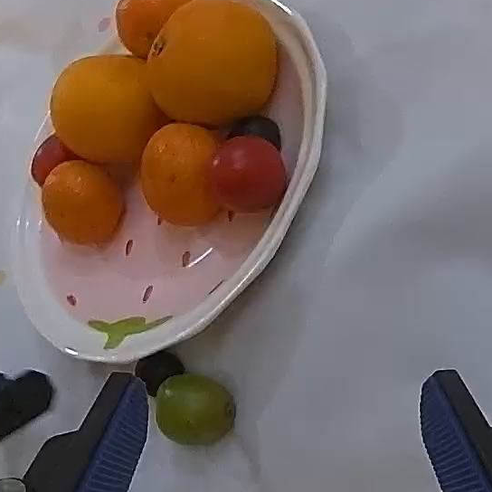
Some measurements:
Planning a pinch grasp on the red fruit seen at (248, 172): how wide is it?
=> 30 millimetres
Can you measure the green fruit seen at (193, 408) to the plate seen at (117, 302)?
=> 80 millimetres
